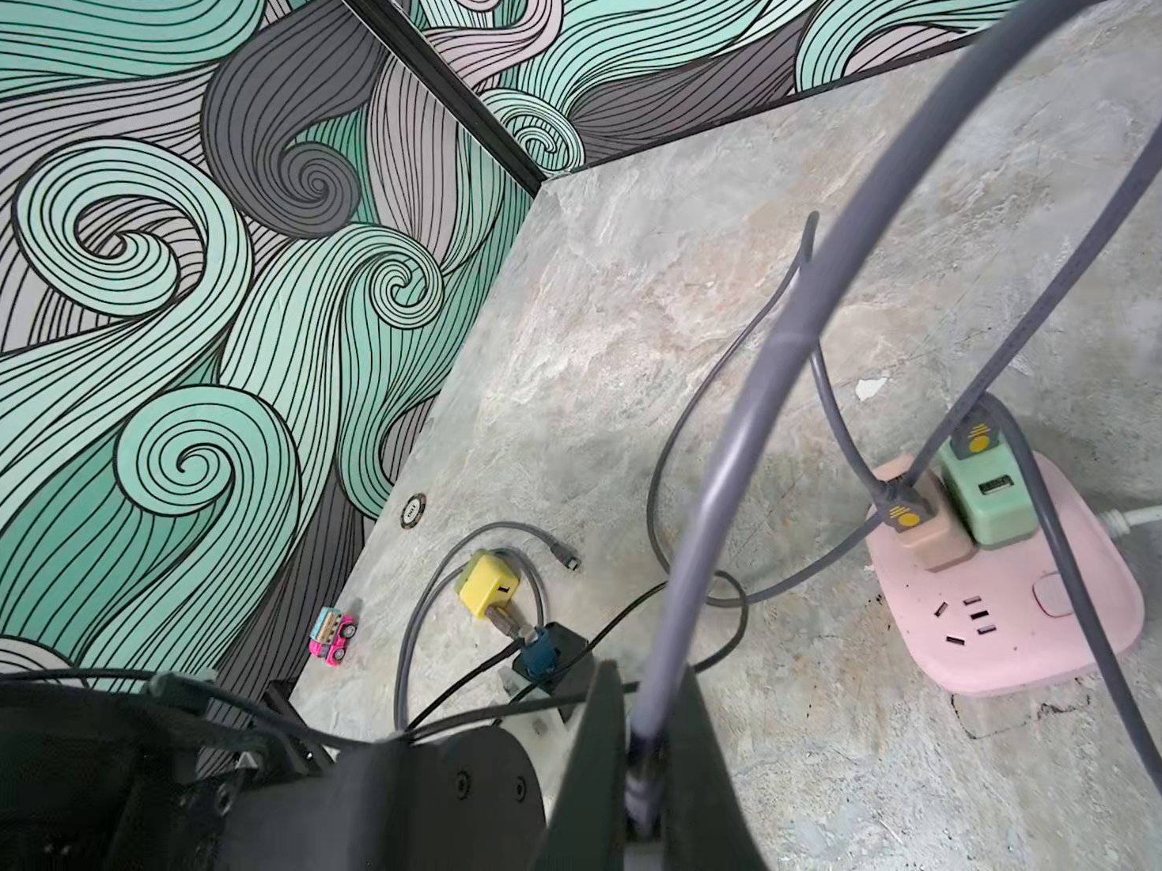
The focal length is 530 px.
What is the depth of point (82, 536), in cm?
49.5
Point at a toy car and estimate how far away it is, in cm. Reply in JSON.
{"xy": [332, 628], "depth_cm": 54.7}
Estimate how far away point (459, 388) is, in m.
0.674
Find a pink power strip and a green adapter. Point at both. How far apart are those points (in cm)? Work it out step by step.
Pink power strip: at (985, 619), depth ≈ 24.4 cm
Green adapter: at (985, 483), depth ≈ 22.9 cm
Difference in the image plane ≈ 6.1 cm
Depth difference = 24.4 - 22.9 = 1.5 cm
Total distance = sqrt(difference in the image plane^2 + depth difference^2) = sqrt(6.1^2 + 1.5^2) = 6.3 cm
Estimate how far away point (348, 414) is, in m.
0.668
